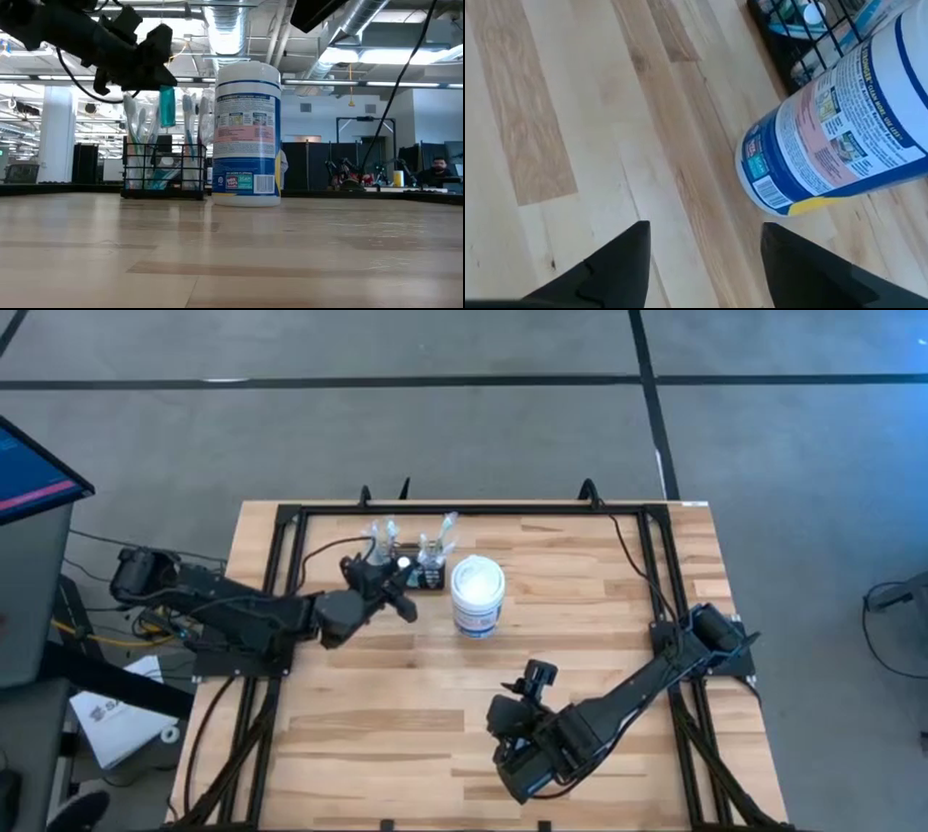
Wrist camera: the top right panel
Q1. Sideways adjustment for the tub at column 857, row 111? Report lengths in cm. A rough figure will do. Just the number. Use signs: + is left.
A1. -11

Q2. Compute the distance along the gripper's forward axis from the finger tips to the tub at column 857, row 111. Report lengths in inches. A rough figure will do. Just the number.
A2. 5

